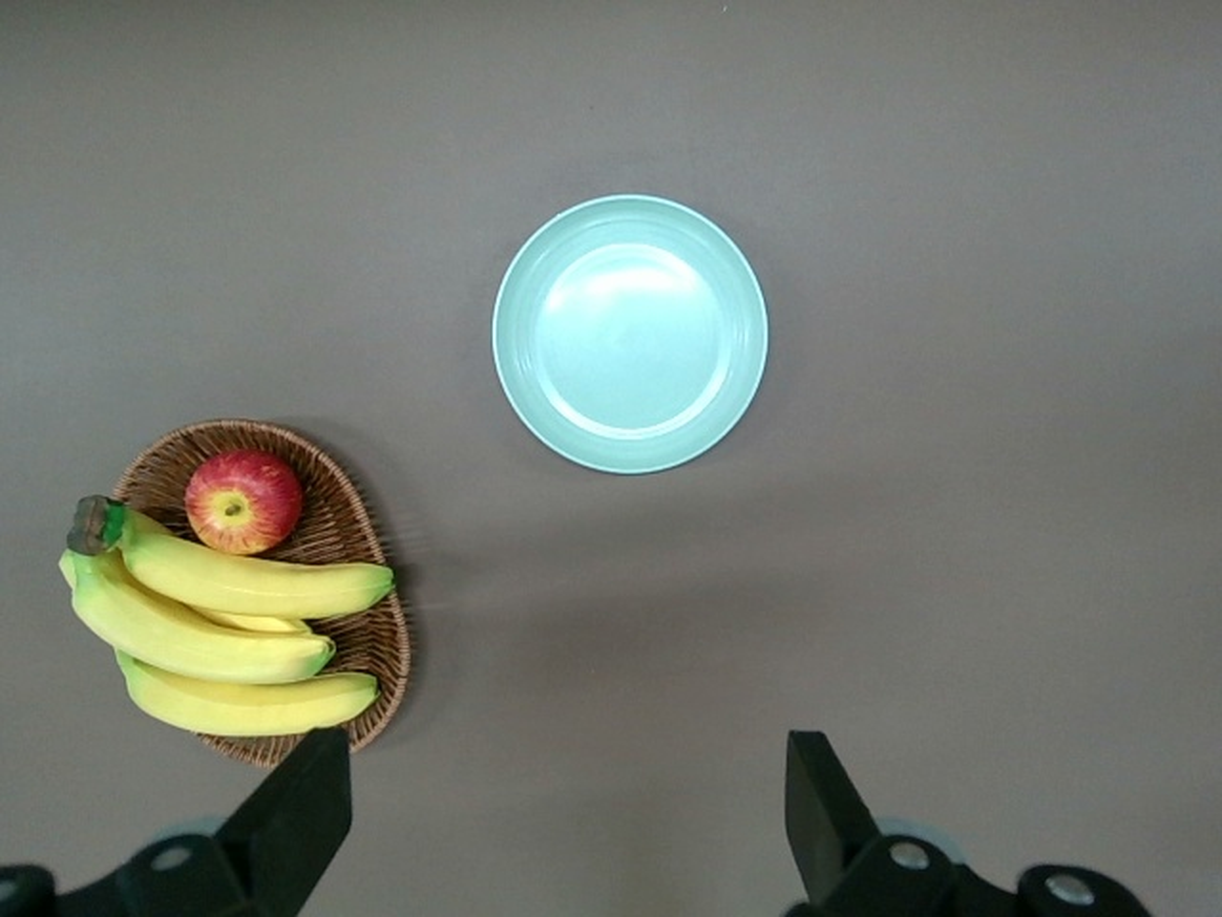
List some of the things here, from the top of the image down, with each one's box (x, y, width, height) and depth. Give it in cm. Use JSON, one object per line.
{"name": "light blue plate", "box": [493, 195, 275, 279], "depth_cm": 54.8}
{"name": "brown wicker basket", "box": [113, 420, 299, 348], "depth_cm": 56.0}
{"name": "red apple", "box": [185, 449, 119, 105], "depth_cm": 51.3}
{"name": "yellow banana bunch", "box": [59, 497, 334, 239], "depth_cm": 51.0}

